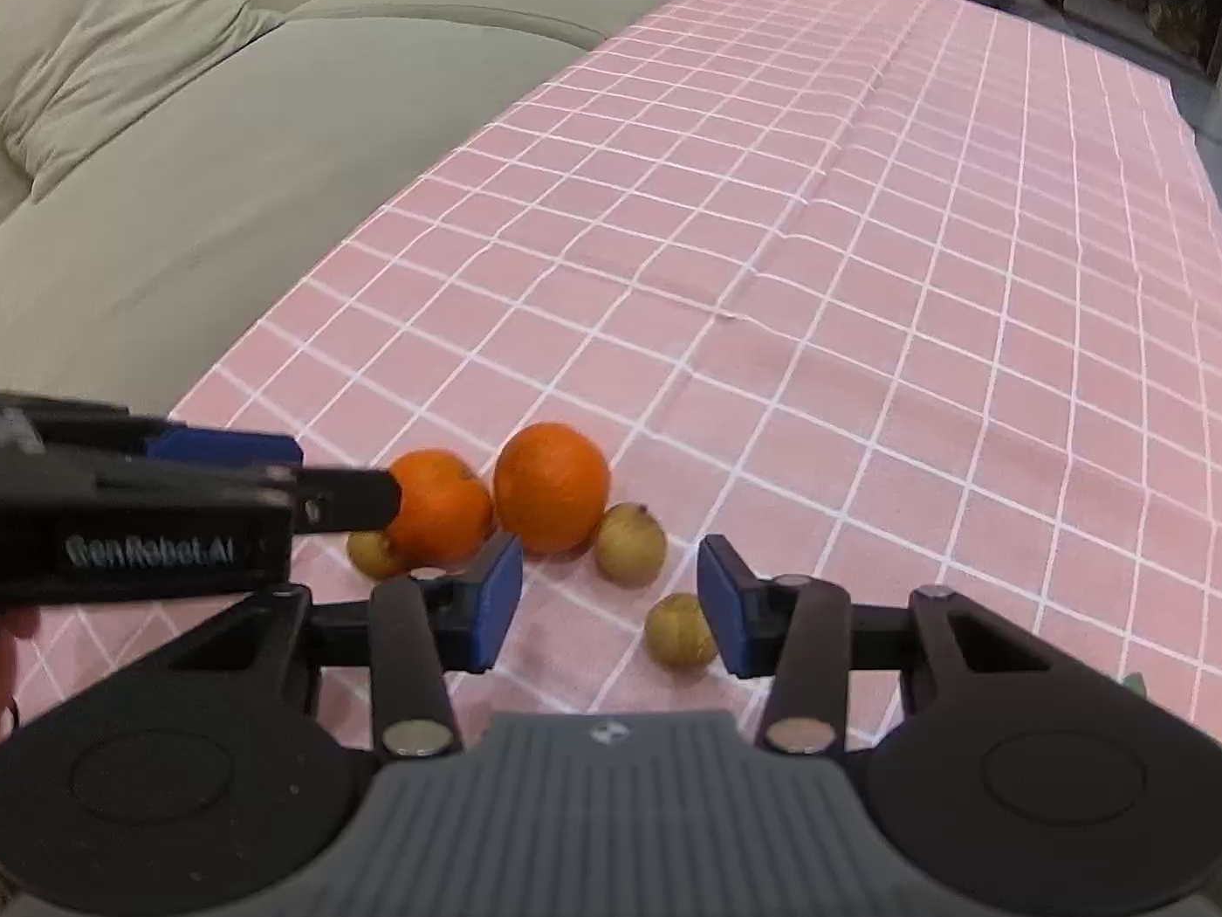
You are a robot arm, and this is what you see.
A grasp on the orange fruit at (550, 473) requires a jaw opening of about 1.6 inches.
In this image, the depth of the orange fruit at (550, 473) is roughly 8.8 inches.
